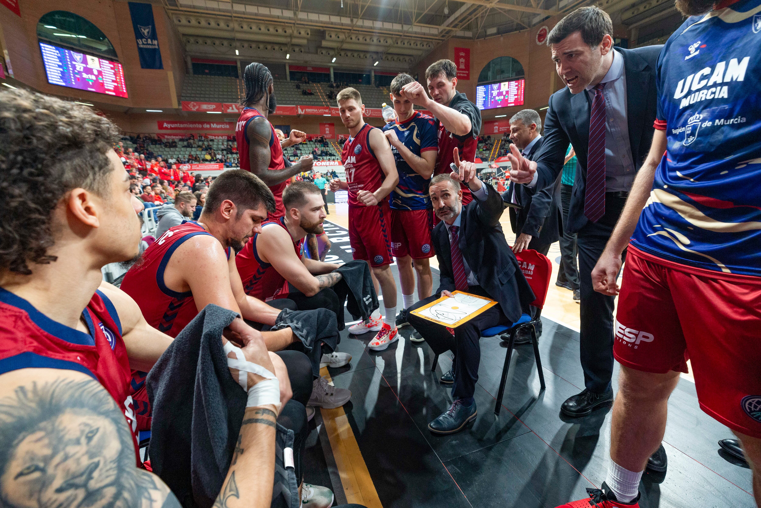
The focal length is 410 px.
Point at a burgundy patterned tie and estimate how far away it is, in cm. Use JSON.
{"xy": [596, 159], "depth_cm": 167.1}
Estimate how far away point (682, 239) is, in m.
1.093
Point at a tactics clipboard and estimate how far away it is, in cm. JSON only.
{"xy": [454, 308], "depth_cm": 192.6}
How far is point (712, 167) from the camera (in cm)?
103.0
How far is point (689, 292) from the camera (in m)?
1.071
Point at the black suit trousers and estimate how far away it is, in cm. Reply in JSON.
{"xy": [597, 301], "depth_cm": 174.8}
